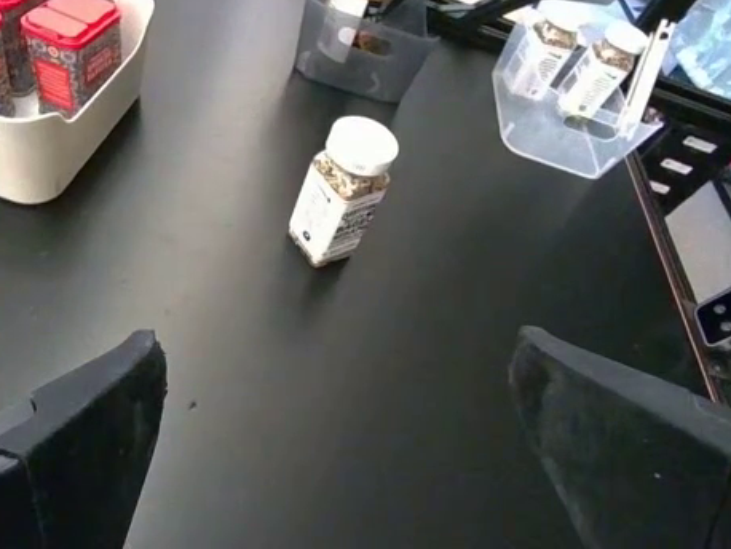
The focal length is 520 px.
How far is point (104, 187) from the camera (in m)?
0.392
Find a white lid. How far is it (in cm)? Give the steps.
Pixel: (361, 147)
Endpoints: (332, 129), (390, 163)
Span in the image = √((390 − 332)² + (163 − 129)²) = 67 px
Real span ≈ 4.2 cm
Distance from the camera = focal length × real span ÷ span in the image = 520 × 4.2 ÷ 67 = 32.6 cm
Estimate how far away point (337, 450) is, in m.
0.313
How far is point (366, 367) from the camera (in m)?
0.353
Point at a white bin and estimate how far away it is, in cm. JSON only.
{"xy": [32, 149], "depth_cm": 32.4}
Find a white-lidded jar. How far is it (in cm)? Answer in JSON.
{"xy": [347, 181], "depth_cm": 33.2}
